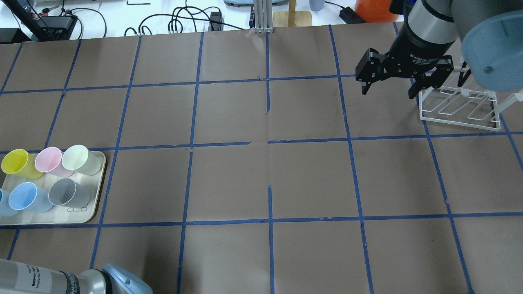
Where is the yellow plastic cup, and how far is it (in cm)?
(17, 161), 84.8 cm
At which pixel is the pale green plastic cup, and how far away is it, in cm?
(78, 158), 85.0 cm
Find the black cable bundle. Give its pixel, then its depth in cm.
(213, 17), 121.5 cm
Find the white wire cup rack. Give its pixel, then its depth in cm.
(471, 108), 88.8 cm
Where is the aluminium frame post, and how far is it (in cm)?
(263, 9), 97.1 cm
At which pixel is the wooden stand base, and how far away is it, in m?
(291, 17), 1.139 m
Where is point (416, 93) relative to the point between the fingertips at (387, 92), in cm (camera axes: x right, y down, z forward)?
4.5, 0.8, -2.7
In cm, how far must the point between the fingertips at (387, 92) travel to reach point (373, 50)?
12.0
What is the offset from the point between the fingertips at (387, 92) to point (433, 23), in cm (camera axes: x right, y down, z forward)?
-2.6, -5.1, -19.8
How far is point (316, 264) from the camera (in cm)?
73.4
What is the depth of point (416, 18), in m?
0.389
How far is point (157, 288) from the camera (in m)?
0.731
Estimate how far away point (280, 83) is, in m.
0.973
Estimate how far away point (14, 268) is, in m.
0.401
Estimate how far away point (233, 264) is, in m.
0.742
